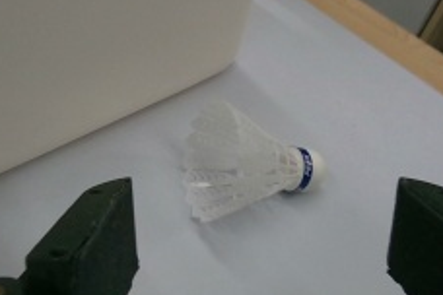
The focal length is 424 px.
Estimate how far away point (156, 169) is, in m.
0.252
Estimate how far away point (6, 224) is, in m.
0.215
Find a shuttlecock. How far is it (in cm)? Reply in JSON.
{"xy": [249, 163], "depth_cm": 23.0}
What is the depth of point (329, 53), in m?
0.356
